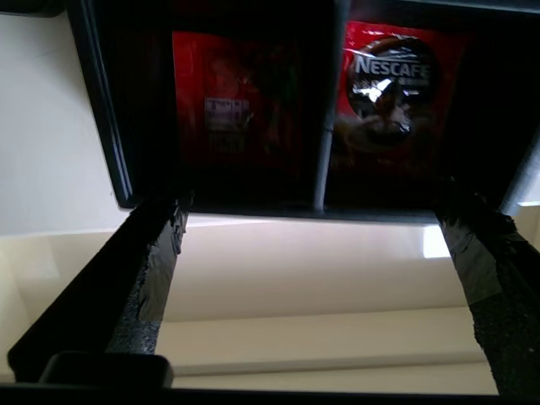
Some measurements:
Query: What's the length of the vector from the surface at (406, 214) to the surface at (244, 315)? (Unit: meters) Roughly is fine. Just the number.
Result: 0.28
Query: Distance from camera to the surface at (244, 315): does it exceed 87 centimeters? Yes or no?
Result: no
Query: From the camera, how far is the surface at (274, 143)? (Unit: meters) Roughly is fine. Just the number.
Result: 0.19
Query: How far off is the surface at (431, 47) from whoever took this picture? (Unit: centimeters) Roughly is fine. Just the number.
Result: 17
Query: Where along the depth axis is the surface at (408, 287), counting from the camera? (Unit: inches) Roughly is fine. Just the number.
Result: 14
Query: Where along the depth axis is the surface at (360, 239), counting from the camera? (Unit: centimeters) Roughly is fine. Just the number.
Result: 34
